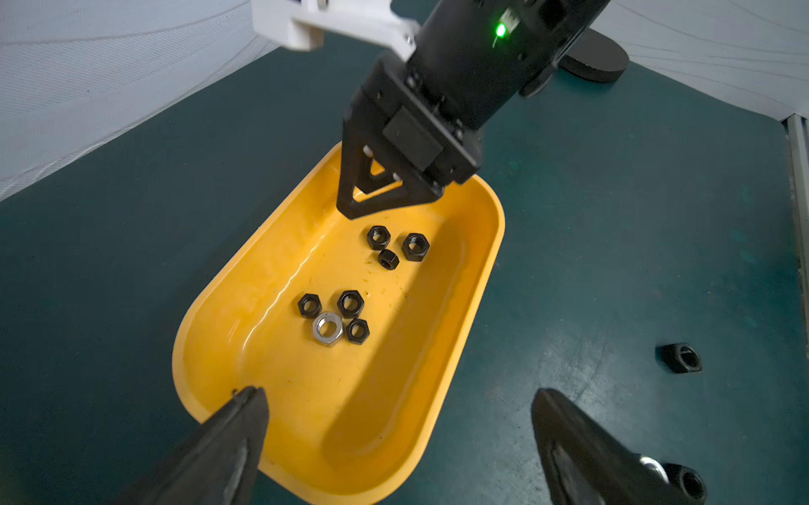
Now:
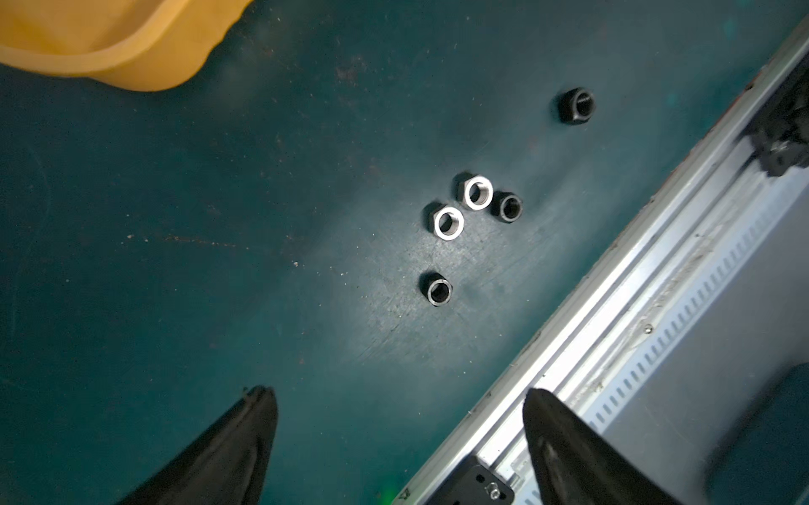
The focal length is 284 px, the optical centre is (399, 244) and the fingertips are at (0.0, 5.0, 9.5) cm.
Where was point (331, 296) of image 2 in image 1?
out of view
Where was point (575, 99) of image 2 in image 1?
[678, 350]
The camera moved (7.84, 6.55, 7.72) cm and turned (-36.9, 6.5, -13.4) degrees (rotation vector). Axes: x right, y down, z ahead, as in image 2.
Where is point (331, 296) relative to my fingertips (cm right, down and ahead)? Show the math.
In image 1: out of view, so can't triangulate
Depth ≈ 20.9 cm
Right of the camera ≈ -5.0 cm
Down from the camera ≈ 3.6 cm
From the fingertips = (right, down, depth) − fingertips = (-5.0, 3.6, 20.9) − (0.0, 5.0, 9.5) = (-5.0, -1.4, 11.4) cm
Between the fingers? no
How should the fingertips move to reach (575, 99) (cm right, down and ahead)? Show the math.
In image 1: (678, 350)
Lens distortion: small, but non-square pixels can throw off triangulation
Depth ≈ 22.1 cm
Right of the camera ≈ 13.7 cm
Down from the camera ≈ -10.6 cm
From the fingertips = (right, down, depth) − fingertips = (13.7, -10.6, 22.1) − (0.0, 5.0, 9.5) = (13.7, -15.6, 12.6) cm
Between the fingers? no
